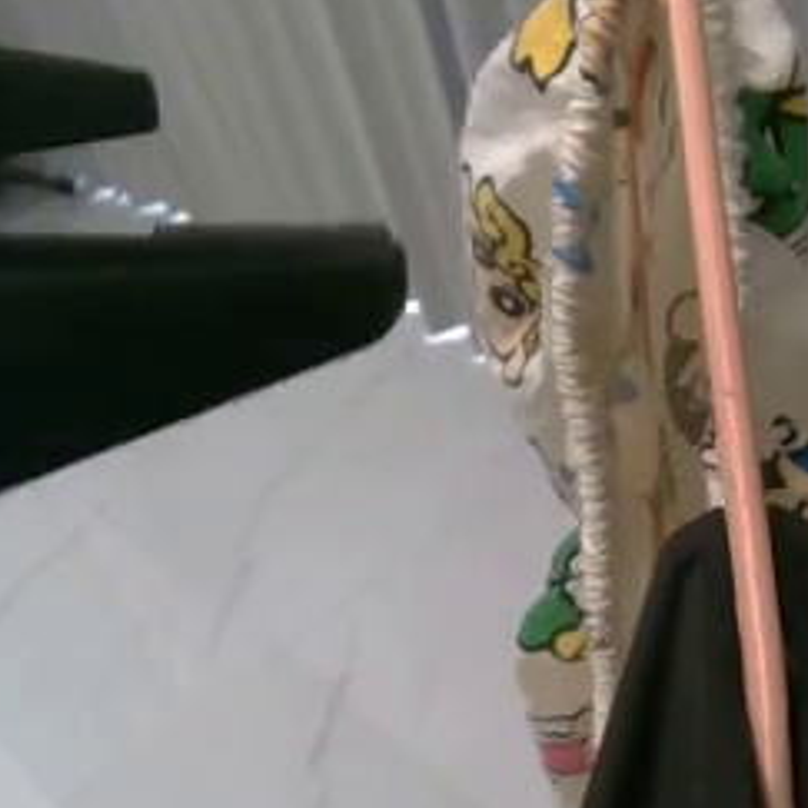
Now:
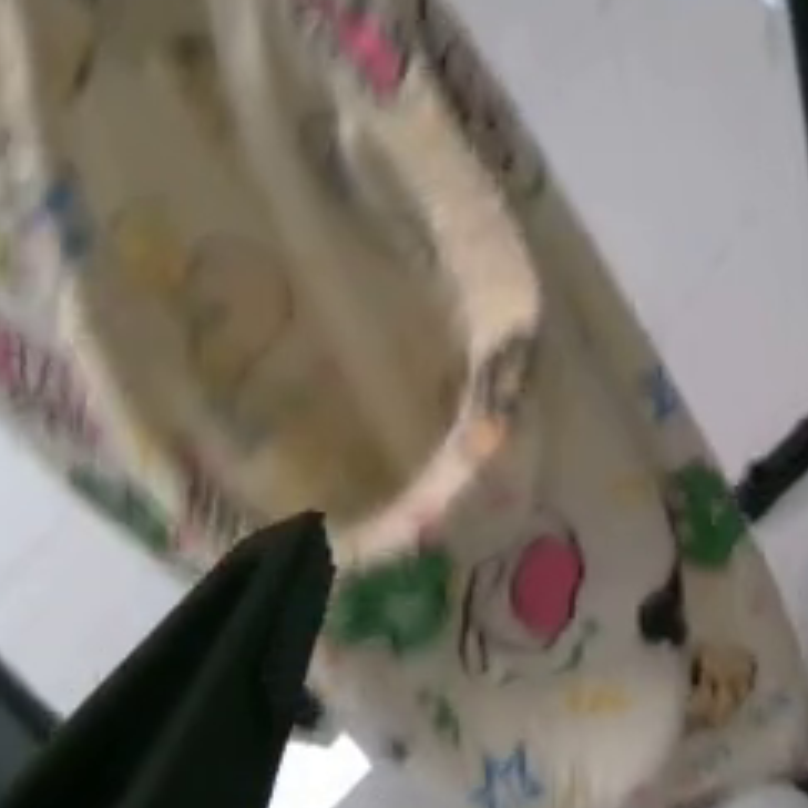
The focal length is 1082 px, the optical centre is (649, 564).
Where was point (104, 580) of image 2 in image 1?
out of view
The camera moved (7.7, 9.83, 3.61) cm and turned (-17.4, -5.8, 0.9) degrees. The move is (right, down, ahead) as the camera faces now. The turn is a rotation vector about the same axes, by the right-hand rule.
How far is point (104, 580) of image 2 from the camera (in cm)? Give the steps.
Same point in image 1: out of view, so can't triangulate
Estimated depth ≈ 141.3 cm
